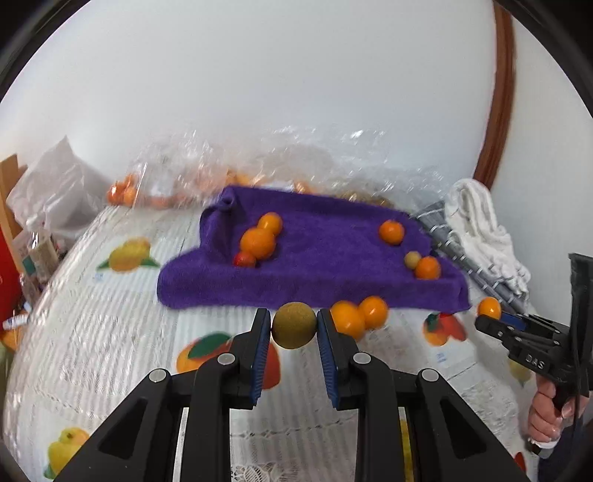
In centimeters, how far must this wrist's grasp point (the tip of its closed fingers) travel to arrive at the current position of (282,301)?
7.8

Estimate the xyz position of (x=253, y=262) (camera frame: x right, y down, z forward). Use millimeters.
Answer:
(-40, 6, 232)

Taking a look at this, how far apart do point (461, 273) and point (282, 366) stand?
27.1 cm

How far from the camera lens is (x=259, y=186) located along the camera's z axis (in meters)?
0.363

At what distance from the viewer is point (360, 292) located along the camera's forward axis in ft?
0.714

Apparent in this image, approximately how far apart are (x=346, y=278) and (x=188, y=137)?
1.095ft

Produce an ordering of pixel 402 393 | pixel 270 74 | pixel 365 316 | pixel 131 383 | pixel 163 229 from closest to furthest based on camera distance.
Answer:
pixel 402 393, pixel 131 383, pixel 365 316, pixel 163 229, pixel 270 74

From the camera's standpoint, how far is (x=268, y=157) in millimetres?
364

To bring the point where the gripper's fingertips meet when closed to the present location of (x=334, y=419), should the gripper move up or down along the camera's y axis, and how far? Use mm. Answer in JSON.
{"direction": "down", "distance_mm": 84}

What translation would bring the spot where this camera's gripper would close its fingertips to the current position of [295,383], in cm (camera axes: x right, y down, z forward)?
(0.2, 6.2, 2.5)

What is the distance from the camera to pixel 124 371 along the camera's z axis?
12.5 cm

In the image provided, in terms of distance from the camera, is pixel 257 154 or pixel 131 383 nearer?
pixel 131 383

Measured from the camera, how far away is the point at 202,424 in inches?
1.82

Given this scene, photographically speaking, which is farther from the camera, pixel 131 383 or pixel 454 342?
pixel 454 342

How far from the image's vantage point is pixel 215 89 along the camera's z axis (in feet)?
1.105

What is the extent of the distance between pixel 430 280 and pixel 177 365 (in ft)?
0.899

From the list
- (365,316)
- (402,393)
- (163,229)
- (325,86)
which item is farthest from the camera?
(325,86)

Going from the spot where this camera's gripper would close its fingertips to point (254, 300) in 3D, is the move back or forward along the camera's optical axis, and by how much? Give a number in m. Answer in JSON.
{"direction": "forward", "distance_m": 0.074}

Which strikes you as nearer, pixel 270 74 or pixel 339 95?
pixel 270 74

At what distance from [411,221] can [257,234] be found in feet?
0.955

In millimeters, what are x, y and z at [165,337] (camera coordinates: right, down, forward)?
(-106, 67, 161)

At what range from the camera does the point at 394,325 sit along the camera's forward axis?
221 millimetres

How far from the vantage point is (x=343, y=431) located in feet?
0.415

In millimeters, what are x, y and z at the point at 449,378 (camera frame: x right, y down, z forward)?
(161, 124, 168)

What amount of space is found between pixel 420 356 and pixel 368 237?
0.694 feet

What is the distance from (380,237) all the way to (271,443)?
1.067 ft

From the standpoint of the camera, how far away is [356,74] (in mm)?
354
